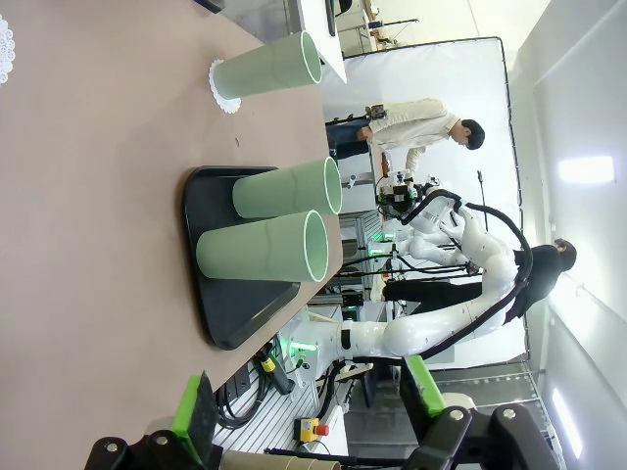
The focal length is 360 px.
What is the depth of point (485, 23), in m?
3.56
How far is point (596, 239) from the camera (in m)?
2.83
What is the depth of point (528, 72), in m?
3.69
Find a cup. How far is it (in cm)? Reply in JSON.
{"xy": [308, 186], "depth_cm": 48.1}
